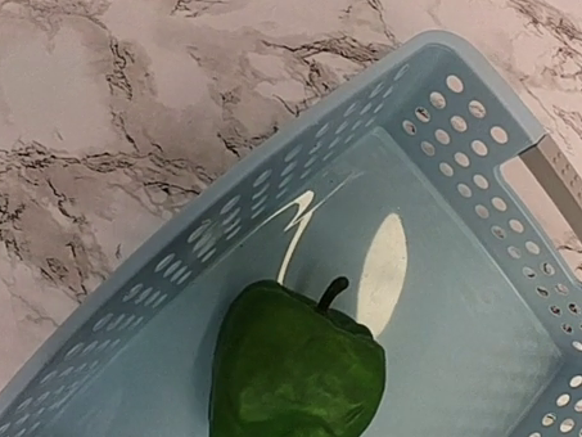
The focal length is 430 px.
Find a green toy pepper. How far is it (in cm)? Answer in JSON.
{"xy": [297, 390], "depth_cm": 14.8}
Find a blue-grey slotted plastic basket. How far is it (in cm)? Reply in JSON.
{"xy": [520, 364], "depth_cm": 24.3}
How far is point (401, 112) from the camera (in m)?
0.21
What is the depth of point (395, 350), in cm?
22.6
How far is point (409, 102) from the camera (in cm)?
20.1
